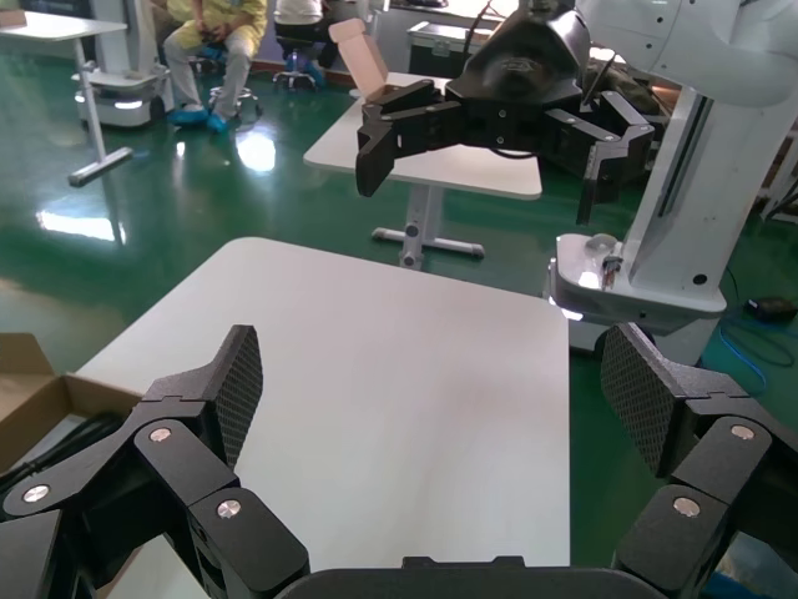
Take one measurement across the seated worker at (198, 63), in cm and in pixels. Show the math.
True span ≈ 56.2 cm
Edges: (167, 62), (250, 66)
Span in the image = √((250 − 167)² + (66 − 62)²) = 83 px
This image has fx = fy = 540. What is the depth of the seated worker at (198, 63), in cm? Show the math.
Depth = focal length × true span ÷ span in the image = 540 × 56.2 ÷ 83 = 365.6 cm
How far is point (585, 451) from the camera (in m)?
1.744
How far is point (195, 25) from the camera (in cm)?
355.2
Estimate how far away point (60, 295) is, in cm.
210.9
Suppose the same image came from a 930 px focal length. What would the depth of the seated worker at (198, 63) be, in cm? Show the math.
Depth = focal length × true span ÷ span in the image = 930 × 56.2 ÷ 83 = 629.7 cm
